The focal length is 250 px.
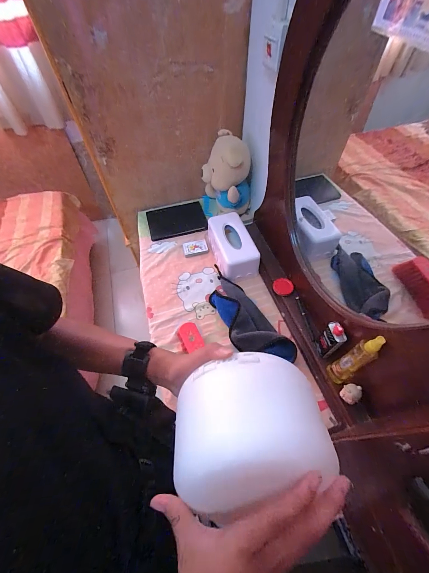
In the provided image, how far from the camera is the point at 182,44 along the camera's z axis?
673mm

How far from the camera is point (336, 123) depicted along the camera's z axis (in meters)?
0.949

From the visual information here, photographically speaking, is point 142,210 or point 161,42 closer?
point 161,42

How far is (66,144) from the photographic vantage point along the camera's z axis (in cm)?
150.1

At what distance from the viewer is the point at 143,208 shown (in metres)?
1.105

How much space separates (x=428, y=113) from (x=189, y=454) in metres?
2.764

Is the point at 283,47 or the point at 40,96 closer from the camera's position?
the point at 283,47

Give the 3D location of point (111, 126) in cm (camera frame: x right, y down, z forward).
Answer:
(-33.2, -51.7, 80.5)

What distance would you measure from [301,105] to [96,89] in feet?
1.946

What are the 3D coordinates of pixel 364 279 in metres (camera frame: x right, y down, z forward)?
(0.504, -0.023, 0.837)

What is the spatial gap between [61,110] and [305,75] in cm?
138.3

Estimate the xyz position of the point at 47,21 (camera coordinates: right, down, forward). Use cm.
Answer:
(-41.9, -66.2, 62.2)

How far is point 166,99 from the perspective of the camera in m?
0.797

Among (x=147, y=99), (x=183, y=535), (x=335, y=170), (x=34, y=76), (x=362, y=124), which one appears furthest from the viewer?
(x=362, y=124)

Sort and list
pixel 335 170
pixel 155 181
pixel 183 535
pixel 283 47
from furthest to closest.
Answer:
pixel 335 170 > pixel 155 181 > pixel 283 47 > pixel 183 535

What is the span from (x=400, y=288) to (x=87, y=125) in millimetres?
1149

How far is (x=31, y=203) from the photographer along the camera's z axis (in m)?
1.416

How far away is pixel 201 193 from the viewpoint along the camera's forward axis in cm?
109.3

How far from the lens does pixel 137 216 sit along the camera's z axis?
1053mm

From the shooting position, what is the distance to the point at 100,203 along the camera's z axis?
1.834m

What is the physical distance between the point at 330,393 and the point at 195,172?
91.0 centimetres

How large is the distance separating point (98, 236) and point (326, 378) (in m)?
1.667

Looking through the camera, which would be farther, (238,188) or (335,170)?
(335,170)
